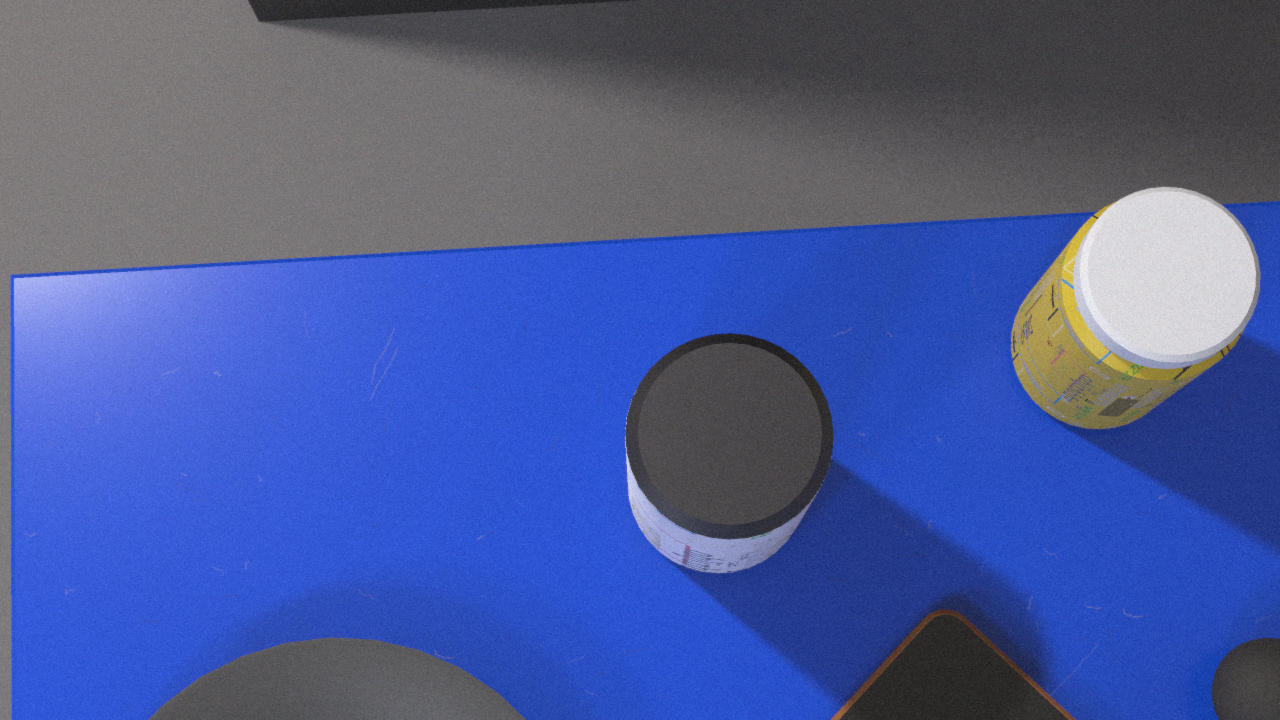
Question: Estimate how far from the lens the jar located at (1135, 307) is. Report lengths in cm. Leave out the unit.
Answer: 67.8

Question: What is the Euclidean distance between the spot at pixel (1270, 517) and the jar located at (1135, 307)? Report lengths in cm. Leave out the unit.
Answer: 15.4

Question: The can located at (725, 451) vs the spot at pixel (88, 206), which is nearer the lens?
Answer: can located at (725, 451)

Question: I want to know how far the spot at pixel (1172, 231) is from the camera. Report lengths in cm. Leave out the unit.
Answer: 68.3

Question: What's the length of the vector from the can located at (725, 451) to the spot at pixel (1172, 231)? Report lengths in cm. Leave out the unit.
Answer: 16.0

